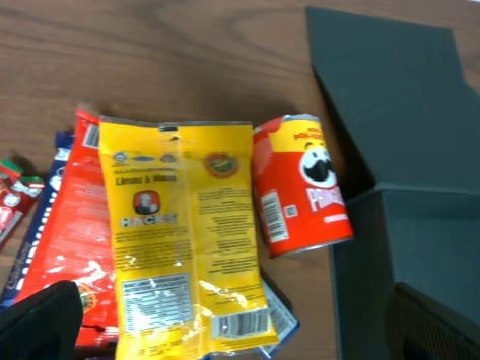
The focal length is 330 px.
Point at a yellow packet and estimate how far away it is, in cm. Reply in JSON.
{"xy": [192, 313], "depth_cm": 21.3}
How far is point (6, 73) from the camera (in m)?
0.288
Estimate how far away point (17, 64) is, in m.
0.293
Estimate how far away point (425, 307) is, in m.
0.076
